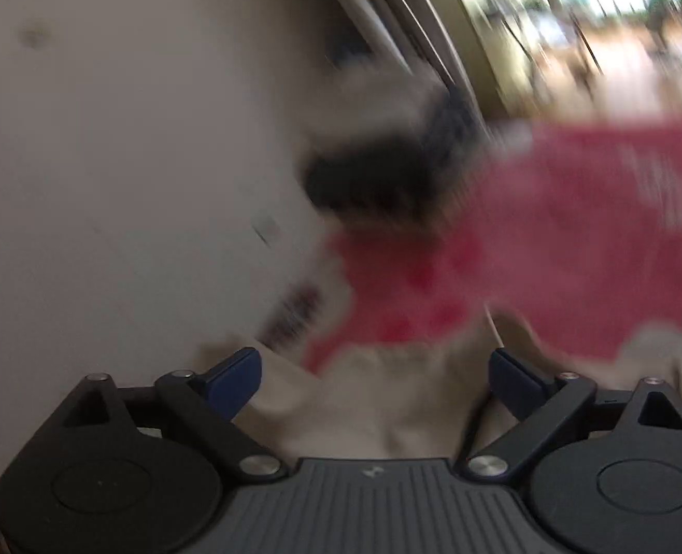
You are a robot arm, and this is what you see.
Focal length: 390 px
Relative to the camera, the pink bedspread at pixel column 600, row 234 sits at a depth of 0.39 meters.
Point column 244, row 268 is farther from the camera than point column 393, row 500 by 1.36 meters.
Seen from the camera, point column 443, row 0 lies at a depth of 1.41 meters.
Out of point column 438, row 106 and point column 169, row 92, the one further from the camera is point column 169, row 92.
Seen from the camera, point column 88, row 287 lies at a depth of 1.07 meters.
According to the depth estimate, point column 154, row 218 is 1.19 meters from the camera.
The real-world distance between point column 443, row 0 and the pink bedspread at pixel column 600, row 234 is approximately 1.60 meters.
